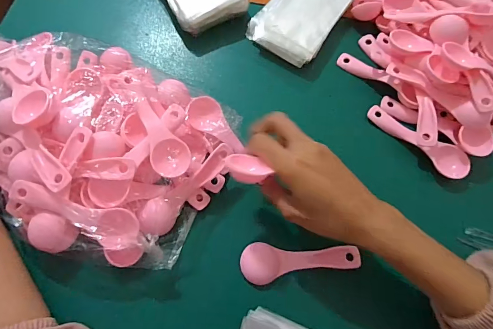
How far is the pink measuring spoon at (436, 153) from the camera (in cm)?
37.6
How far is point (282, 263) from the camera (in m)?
0.321
